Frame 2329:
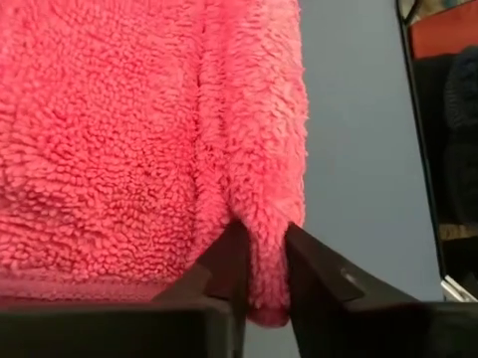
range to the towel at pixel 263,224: 3.8in.
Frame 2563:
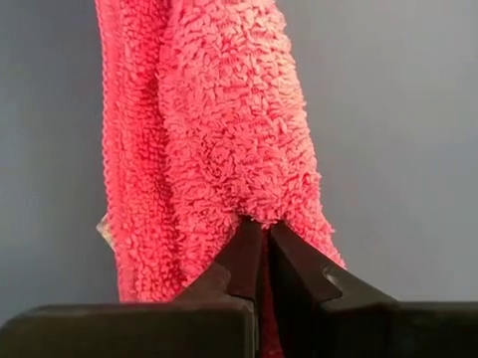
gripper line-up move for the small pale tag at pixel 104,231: Left 2.2in, then up 0.0in.
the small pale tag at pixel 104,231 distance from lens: 4.4in.
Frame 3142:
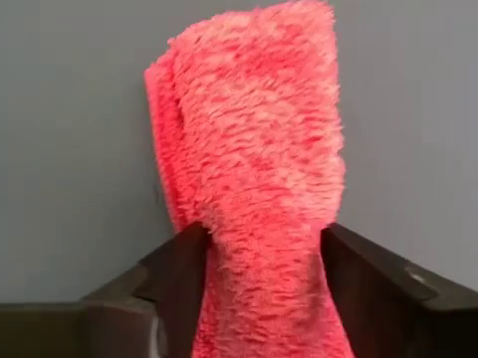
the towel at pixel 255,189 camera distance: 3.7in.
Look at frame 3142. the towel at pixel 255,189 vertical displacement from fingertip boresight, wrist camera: Up 0.8in.
